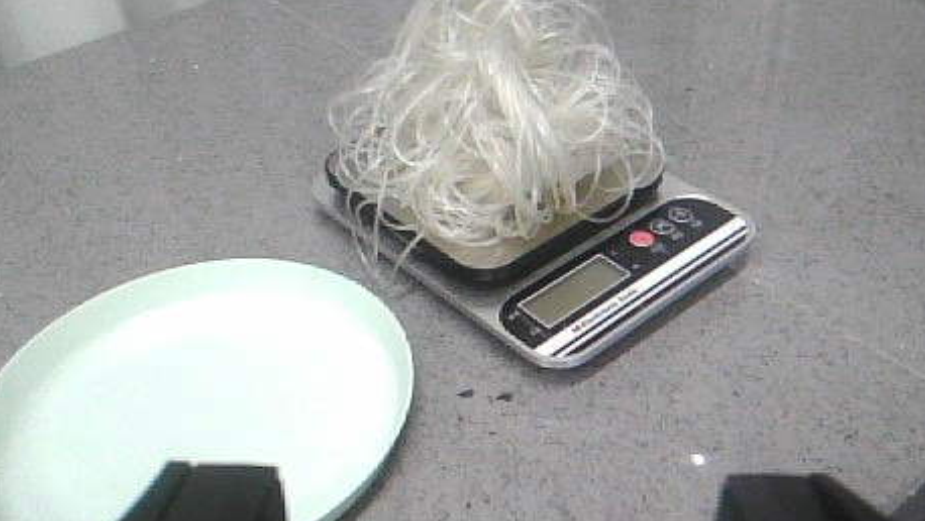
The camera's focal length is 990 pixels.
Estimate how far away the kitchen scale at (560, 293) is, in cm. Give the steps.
Actual size ≈ 14.9 cm
Edges: (450, 303), (749, 243)
Size in pixels = √((749 − 450)² + (303 − 243)²) = 305 px
Depth = focal length × actual size / size in pixels = 990 × 14.9 / 305 = 48.4 cm
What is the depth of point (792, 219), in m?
0.527
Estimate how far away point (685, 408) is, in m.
0.425
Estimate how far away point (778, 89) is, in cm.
63.5
